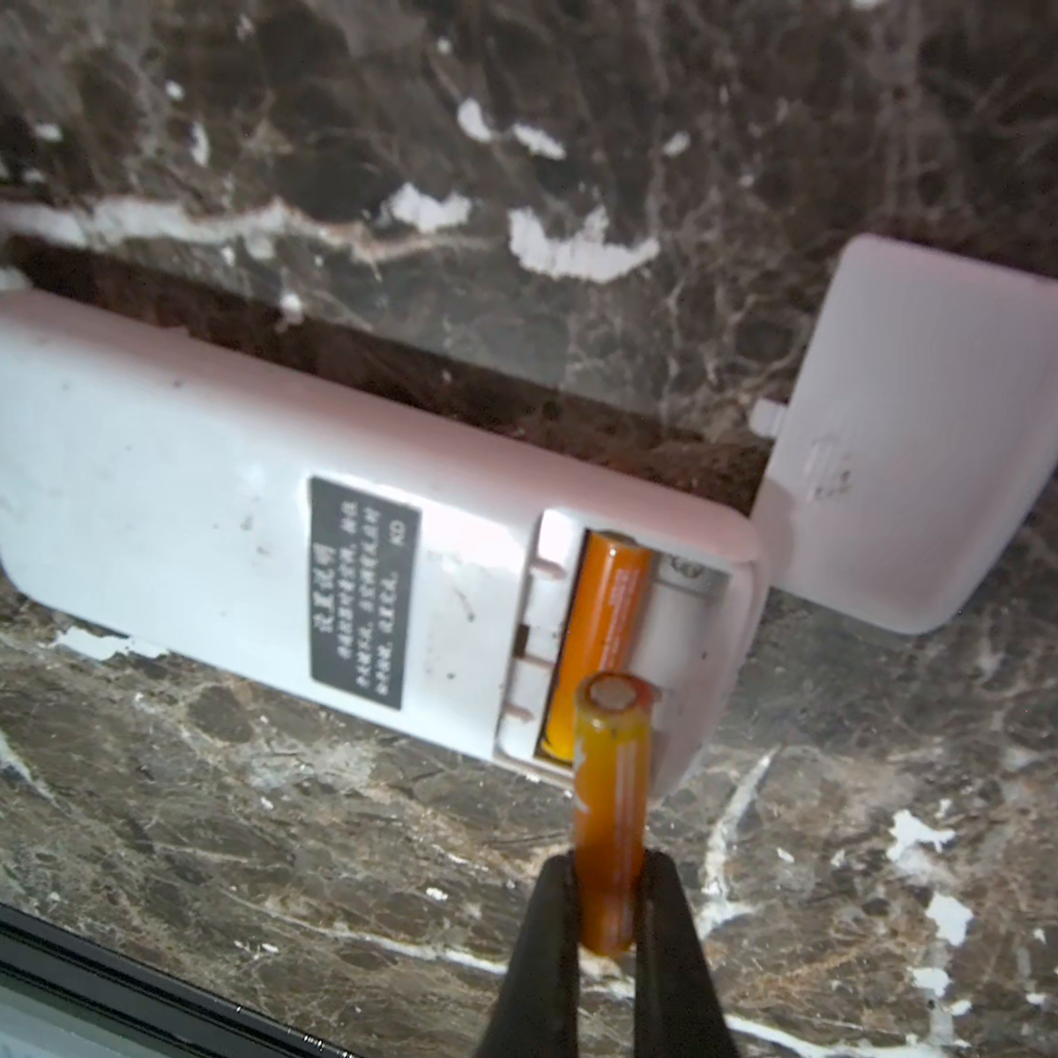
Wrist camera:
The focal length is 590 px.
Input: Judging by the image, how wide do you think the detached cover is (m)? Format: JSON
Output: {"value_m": 0.035}
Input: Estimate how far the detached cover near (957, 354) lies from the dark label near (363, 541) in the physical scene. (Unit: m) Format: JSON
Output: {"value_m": 0.086}
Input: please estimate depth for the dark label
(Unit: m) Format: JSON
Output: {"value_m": 0.090}
